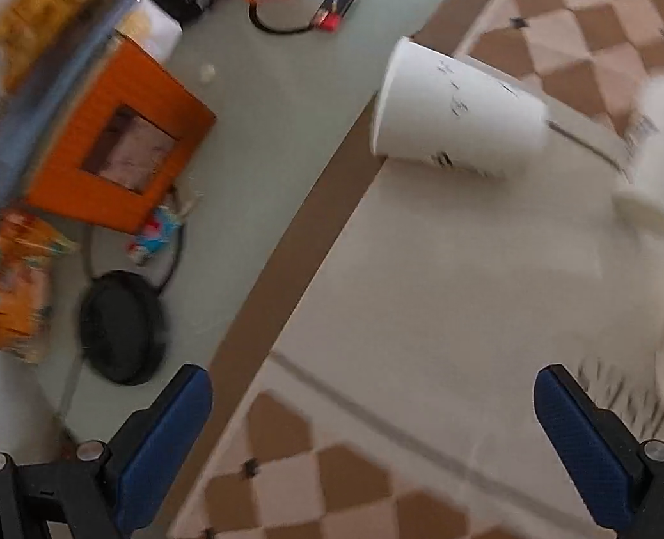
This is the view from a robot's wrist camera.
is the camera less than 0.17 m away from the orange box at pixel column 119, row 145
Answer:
Nope
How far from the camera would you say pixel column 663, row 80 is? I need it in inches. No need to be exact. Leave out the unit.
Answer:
6
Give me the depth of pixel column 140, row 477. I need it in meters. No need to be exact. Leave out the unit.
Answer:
0.07
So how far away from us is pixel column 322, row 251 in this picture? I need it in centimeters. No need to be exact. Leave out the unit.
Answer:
26
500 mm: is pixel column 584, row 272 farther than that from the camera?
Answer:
Nope
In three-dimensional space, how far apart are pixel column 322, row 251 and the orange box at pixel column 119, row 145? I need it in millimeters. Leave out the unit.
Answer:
156
